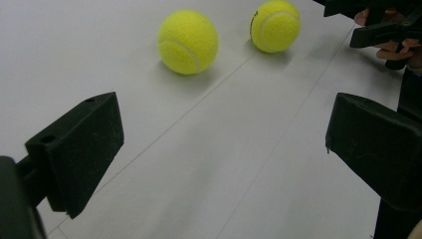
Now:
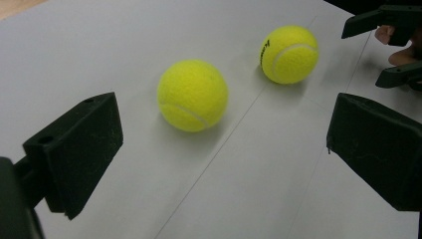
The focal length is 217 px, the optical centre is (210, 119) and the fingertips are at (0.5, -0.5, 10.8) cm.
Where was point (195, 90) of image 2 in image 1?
[189, 27]
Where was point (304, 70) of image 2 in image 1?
[286, 35]
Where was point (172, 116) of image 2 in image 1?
[169, 51]
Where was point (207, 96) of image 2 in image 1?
[199, 33]
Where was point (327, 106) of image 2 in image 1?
[310, 75]
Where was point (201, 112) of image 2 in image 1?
[193, 47]
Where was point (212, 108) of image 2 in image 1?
[203, 45]
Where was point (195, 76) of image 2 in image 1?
[190, 17]
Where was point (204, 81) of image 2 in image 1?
[197, 22]
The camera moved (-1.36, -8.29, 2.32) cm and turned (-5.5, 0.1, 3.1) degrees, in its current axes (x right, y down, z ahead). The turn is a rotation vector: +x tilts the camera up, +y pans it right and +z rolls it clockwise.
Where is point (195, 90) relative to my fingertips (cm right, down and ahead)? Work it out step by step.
Match in image 1: (189, 27)
Lens distortion: small
Corrected for the turn = (189, 27) rotated by (5.5, -0.1, -3.1) degrees = (182, 3)
Disparity in y = 3 − 90 = -87 px
Pixels from centre = 3 − 119 = -116 px
Depth = (focal length × move down − pixels from centre × move ahead) ÷ disparity = (217 × (-8.29) − (-116) × 2.32) ÷ (-87) = (-1798.93 − (-269.12)) ÷ (-87) = -1529.81 ÷ (-87) = 17.6 cm
Right of the camera = (x − centre x) × depth ÷ focal length = (195 − 210) × 17.6 ÷ 217 = -1.2 cm
Down from the camera = (y − centre y) × depth ÷ focal length = (90 − 119) × 17.6 ÷ 217 = -2.4 cm
Offset = (right, down, depth) − fingertips = (-1.2, -2.4, 17.6) − (0.5, -0.5, 10.8) = (-1.7, -1.9, 6.8) cm
Would closing now pinch that exact spot? no
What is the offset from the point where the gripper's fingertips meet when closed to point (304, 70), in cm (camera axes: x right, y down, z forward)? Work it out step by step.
Match in image 1: (286, 35)
Lens distortion: small
Corrected for the turn = (286, 35) rotated by (5.5, -0.1, -3.1) degrees = (284, 6)
Disparity in y = 6 − 70 = -64 px
Pixels from centre = 6 − 119 = -113 px
Depth = (focal length × move down − pixels from centre × move ahead) ÷ disparity = (217 × (-8.29) − (-113) × 2.32) ÷ (-64) = (-1798.93 − (-262.16)) ÷ (-64) = -1536.77 ÷ (-64) = 24.0 cm
Right of the camera = (x − centre x) × depth ÷ focal length = (304 − 210) × 24.0 ÷ 217 = 10.4 cm
Down from the camera = (y − centre y) × depth ÷ focal length = (70 − 119) × 24.0 ÷ 217 = -5.4 cm
Offset = (right, down, depth) − fingertips = (10.4, -5.4, 24.0) − (0.5, -0.5, 10.8) = (9.9, -4.9, 13.2) cm
Would closing now pinch that exact spot? no
